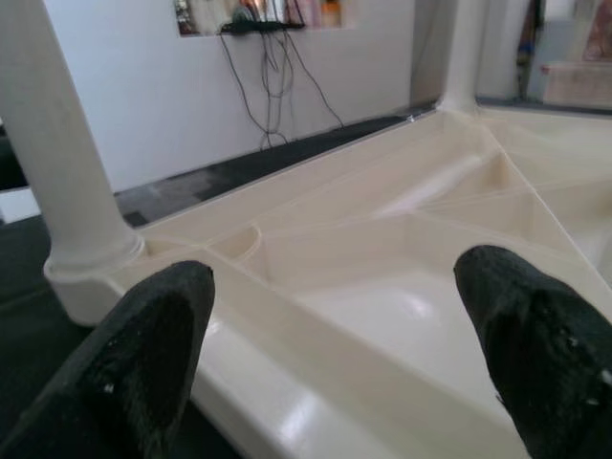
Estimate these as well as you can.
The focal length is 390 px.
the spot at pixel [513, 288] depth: 7.7 cm
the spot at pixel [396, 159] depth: 32.8 cm
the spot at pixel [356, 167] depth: 30.1 cm
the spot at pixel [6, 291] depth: 23.8 cm
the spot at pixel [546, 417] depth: 6.7 cm
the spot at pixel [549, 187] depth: 23.9 cm
